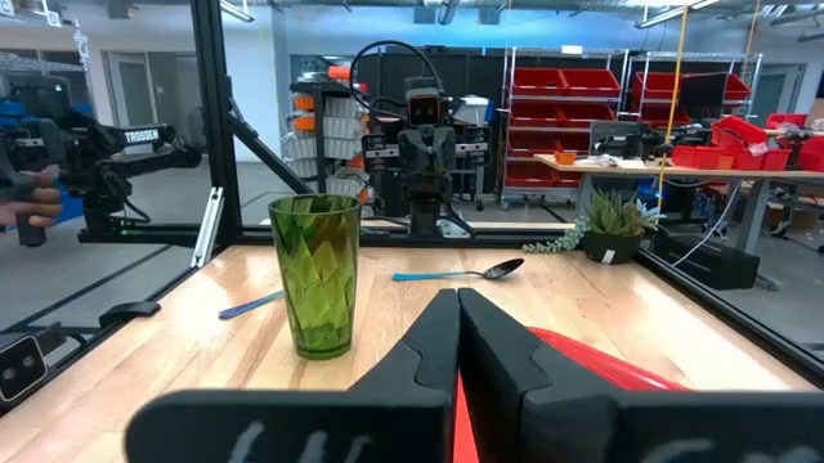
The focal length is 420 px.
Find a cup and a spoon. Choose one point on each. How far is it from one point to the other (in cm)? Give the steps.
Cup: pixel (316, 219), depth ≈ 36.5 cm
Spoon: pixel (505, 268), depth ≈ 62.1 cm
Difference across the image ≈ 23.2 cm
Depth difference = 62.1 - 36.5 = 25.6 cm
Straight-line distance = √(difference across the image² + depth difference²) = √(23.2² + 25.6²) = 34.5 cm
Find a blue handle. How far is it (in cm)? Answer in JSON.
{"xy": [236, 310], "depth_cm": 51.2}
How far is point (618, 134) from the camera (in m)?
2.660
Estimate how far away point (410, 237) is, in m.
0.757
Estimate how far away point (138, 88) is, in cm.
482.9
